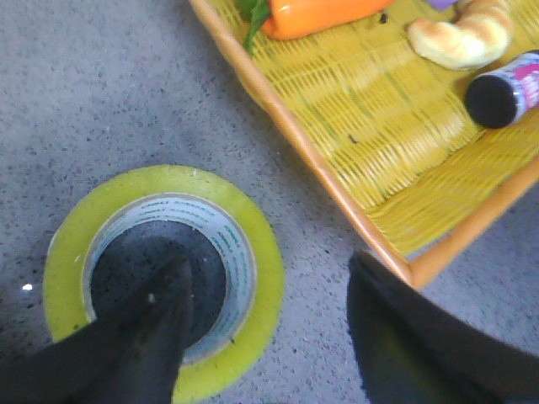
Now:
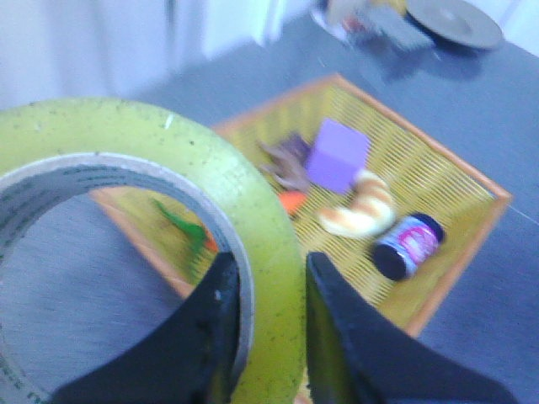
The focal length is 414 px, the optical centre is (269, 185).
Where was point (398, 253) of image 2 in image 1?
[510, 88]
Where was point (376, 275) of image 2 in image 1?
[463, 116]
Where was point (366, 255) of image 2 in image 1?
[456, 90]
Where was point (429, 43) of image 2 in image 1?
out of view
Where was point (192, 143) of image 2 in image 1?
moved
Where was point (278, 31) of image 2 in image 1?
out of view
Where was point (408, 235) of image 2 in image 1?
[527, 71]
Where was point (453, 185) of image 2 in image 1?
out of view
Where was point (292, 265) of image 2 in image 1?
moved
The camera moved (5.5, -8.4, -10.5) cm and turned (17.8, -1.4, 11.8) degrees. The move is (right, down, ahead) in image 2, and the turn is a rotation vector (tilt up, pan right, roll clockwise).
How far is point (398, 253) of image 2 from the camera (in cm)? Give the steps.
Match in image 1: (510, 88)
Lens distortion: small
Without the rotation = (510, 88) rotated by (-17.8, 1.4, -11.8) degrees = (502, 170)
Shift in x = 502 - 398 = 104 px
Pixels from centre = 502 - 269 = 233 px
Depth = (focal length · move right - pixels from centre · move ahead) / shift = (414 · 5.5 - 233 · (-10.5)) / 104 = (2277 - (-2446.5)) / 104 = 4723.5 / 104 = 45.4 cm
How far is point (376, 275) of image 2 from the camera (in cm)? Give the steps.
Match in image 1: (463, 116)
Lens distortion: small
Without the rotation = (463, 116) rotated by (-17.8, 1.4, -11.8) degrees = (467, 205)
Shift in x = 467 - 376 = 91 px
Pixels from centre = 467 - 269 = 198 px
Depth = (focal length · move right - pixels from centre · move ahead) / shift = (414 · 5.5 - 198 · (-10.5)) / 91 = (2277 - (-2079)) / 91 = 4356 / 91 = 47.9 cm
